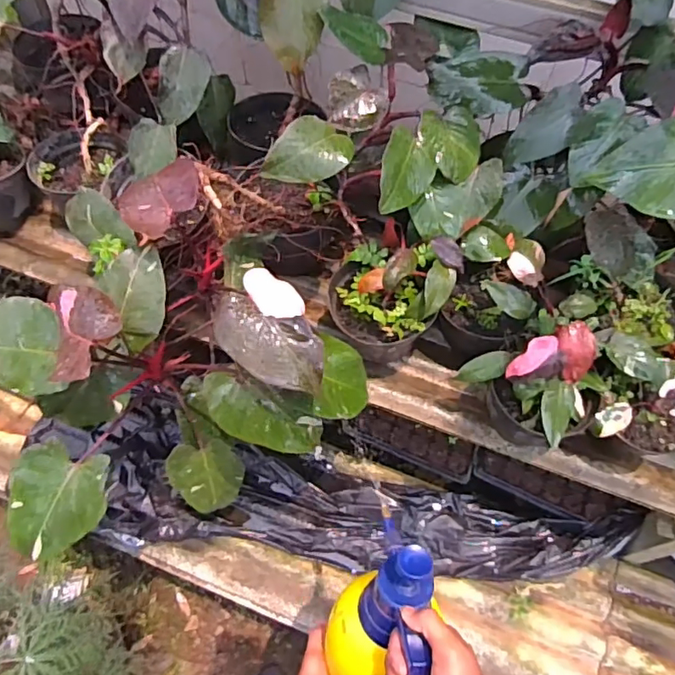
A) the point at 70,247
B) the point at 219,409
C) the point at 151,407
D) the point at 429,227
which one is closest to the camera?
the point at 219,409

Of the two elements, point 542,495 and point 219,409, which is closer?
point 219,409

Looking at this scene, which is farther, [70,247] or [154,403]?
[154,403]

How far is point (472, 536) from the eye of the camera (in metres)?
1.100

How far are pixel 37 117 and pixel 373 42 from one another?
0.739m

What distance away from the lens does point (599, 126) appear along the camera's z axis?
0.811 m

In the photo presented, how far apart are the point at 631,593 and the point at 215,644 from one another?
95.2cm

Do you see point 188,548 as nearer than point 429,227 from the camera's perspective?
No

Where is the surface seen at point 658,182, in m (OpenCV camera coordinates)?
(0.403, -0.194, 0.691)

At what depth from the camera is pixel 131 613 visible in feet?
4.552

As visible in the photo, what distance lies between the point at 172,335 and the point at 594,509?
0.856 m

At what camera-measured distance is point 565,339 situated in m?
0.762

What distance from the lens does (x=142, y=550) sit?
108.4cm

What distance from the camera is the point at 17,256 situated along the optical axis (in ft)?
3.532

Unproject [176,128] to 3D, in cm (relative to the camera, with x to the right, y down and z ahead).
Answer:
(-27.6, -35.7, 94.7)

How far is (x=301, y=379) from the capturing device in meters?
0.707

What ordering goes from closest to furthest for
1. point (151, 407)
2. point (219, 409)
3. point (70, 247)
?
point (219, 409), point (70, 247), point (151, 407)

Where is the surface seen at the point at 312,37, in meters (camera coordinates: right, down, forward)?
(-0.038, -0.453, 0.835)

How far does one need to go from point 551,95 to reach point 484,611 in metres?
0.912

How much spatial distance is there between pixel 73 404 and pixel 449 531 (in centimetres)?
73.5

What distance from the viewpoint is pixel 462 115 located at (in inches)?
33.97

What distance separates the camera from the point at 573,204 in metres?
0.900

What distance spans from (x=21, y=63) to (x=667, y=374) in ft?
4.500
